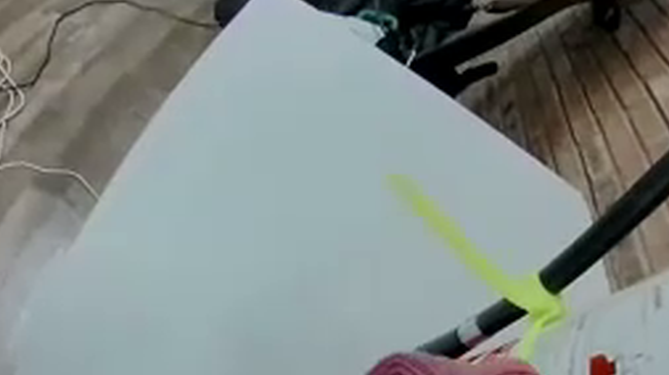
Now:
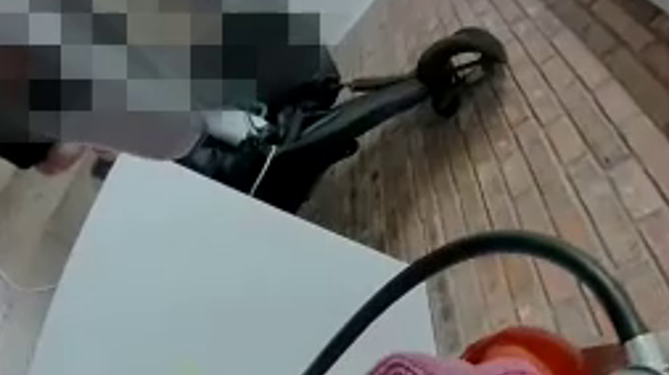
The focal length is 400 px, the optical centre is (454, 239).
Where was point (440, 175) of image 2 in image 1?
[597, 95]
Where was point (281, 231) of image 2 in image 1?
[447, 111]
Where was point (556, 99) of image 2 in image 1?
out of view
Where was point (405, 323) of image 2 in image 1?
hidden
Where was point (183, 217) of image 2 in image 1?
[339, 66]
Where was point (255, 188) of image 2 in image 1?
hidden
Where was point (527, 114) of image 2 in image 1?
out of view
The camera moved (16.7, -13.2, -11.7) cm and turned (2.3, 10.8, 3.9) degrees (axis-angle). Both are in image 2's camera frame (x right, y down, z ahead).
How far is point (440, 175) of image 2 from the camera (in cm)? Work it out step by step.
In image 1: (597, 95)
Lens distortion: too large to triangulate
Depth ≈ 98.0 cm
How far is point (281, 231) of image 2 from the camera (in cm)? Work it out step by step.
In image 1: (447, 111)
Lens distortion: too large to triangulate
Depth ≈ 63.1 cm
